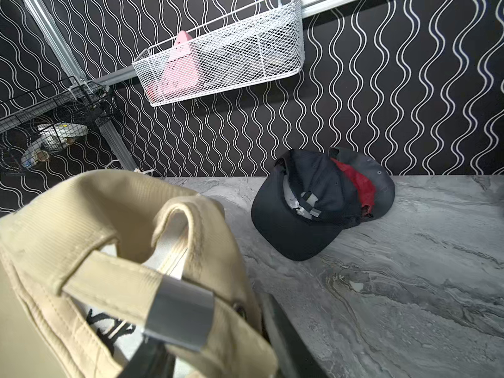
Q1. Please say whether the metal buckle at (179, 311) lies to the right of the robot's hand.
A1. no

